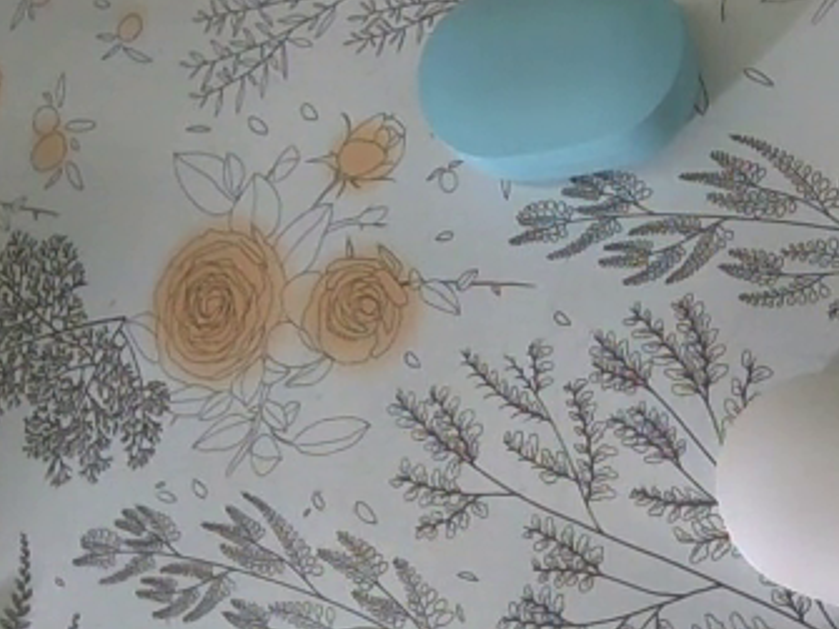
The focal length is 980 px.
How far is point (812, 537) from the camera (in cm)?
16.8
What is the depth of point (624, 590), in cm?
20.4
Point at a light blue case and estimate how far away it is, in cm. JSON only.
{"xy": [559, 71], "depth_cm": 19.9}
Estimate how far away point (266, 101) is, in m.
0.255
